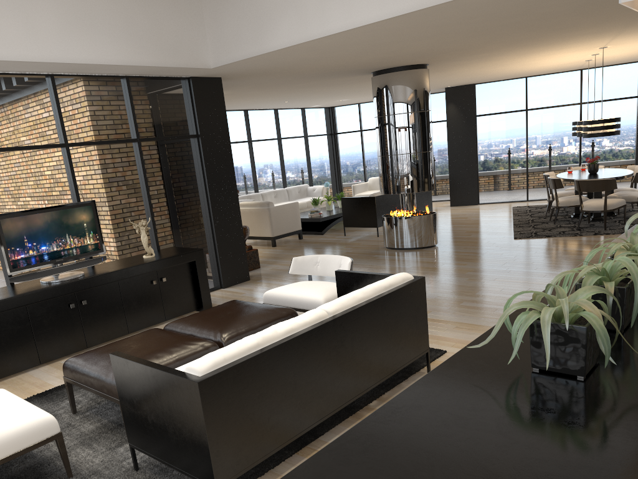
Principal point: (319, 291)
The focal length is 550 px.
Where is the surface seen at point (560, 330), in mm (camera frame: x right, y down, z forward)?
(632, 101, 1439)

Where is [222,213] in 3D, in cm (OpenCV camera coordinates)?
(-130, -106, 739)

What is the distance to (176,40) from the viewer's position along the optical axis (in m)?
6.02

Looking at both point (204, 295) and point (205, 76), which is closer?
point (204, 295)

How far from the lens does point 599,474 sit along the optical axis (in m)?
1.05

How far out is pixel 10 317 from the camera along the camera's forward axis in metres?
4.95

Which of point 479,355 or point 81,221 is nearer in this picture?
point 479,355

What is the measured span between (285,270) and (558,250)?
12.7 ft

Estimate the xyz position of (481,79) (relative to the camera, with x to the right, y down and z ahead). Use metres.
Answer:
(3.44, -4.49, 11.63)

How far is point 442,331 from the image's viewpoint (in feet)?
16.4

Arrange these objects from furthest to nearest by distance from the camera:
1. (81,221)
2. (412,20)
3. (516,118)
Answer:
(516,118)
(81,221)
(412,20)

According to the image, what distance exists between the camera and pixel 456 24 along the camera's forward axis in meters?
5.35

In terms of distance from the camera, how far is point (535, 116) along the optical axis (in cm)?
1229

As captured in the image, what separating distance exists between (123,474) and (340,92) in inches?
374

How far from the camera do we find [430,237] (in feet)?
28.5

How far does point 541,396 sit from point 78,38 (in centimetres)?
548

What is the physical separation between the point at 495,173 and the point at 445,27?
314 inches

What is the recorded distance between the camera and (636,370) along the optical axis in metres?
1.46

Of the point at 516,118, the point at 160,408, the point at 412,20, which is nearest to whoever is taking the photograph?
the point at 160,408

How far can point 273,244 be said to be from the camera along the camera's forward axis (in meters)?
10.4

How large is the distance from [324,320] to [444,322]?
7.61 feet

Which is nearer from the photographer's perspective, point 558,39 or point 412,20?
point 412,20

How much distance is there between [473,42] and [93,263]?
508cm
